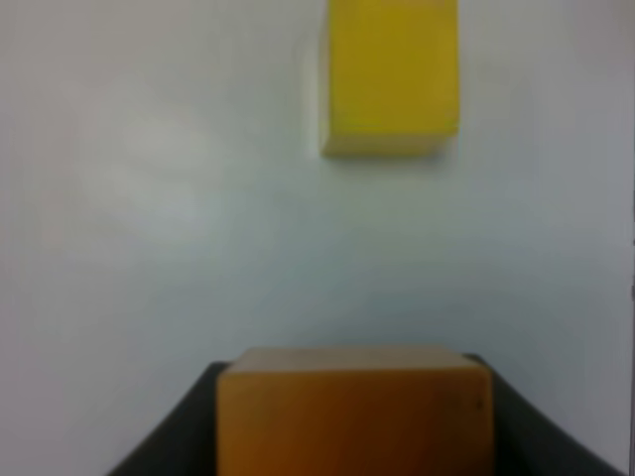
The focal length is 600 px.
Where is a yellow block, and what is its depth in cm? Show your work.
Pixel: (391, 99)
Endpoints: (322, 77), (457, 77)
Span in pixels = 457 - 322 = 135 px
Real span ≈ 4.1 cm
Depth = focal length · real span / span in pixels = 600 · 4.1 / 135 = 18.2 cm
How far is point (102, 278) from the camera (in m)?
0.20
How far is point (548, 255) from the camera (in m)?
0.22
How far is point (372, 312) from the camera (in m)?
0.21
